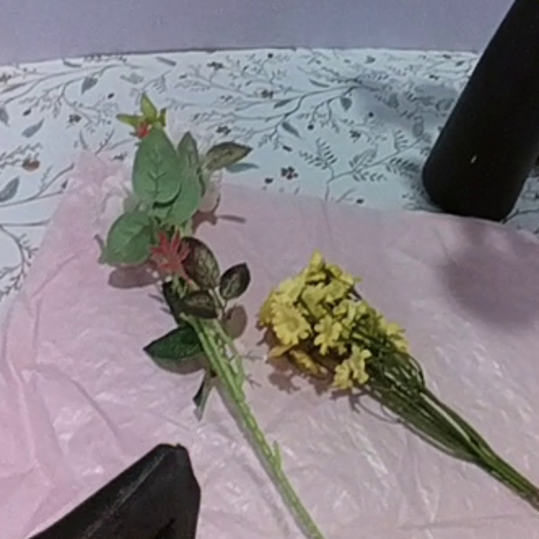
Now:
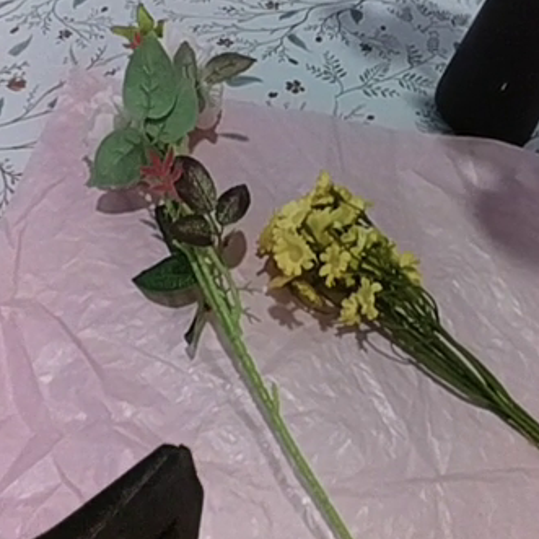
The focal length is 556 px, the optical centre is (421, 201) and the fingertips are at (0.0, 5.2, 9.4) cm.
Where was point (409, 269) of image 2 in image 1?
[396, 337]
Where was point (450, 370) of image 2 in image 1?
[436, 428]
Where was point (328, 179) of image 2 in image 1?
[320, 258]
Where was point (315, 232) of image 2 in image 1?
[309, 305]
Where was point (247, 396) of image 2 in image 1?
[251, 453]
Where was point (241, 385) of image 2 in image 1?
[246, 443]
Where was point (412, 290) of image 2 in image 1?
[399, 356]
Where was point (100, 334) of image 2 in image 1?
[115, 397]
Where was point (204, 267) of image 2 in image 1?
[209, 338]
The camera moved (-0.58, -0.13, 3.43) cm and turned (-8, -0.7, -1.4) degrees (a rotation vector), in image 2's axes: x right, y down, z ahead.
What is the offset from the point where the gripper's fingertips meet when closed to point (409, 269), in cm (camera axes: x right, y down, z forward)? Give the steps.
Same point in image 1: (396, 337)
Lens distortion: too large to triangulate
Depth by eye ≈ 31.7 cm
Right of the camera = (x − centre x) × depth / focal length = (409 − 421) × 31.7 / 556 = -0.7 cm
Down from the camera = (y − centre y) × depth / focal length = (269 − 201) × 31.7 / 556 = 3.9 cm
Offset = (right, down, depth) − fingertips = (-0.7, 3.9, 31.7) − (0.0, 5.2, 9.4) = (-0.7, -1.3, 22.3) cm
Would the fingertips close on that exact spot? no
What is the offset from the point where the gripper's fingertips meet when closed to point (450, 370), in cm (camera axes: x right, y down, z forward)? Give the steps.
Same point in image 1: (436, 428)
Lens distortion: too large to triangulate
Depth by eye ≈ 31.0 cm
Right of the camera ≈ 1.6 cm
Down from the camera ≈ 9.8 cm
Offset = (right, down, depth) − fingertips = (1.6, 9.8, 31.0) − (0.0, 5.2, 9.4) = (1.6, 4.6, 21.6) cm
Would the fingertips close on that exact spot? no
